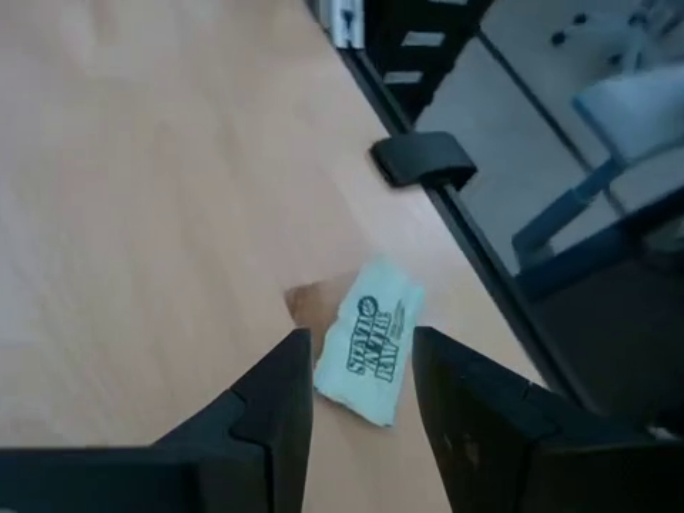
* **the surface at (394,468) compared to the surface at (593,423), nearer:** the surface at (593,423)
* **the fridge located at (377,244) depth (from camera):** fridge not visible
* **pixel of the packet:** (369,361)
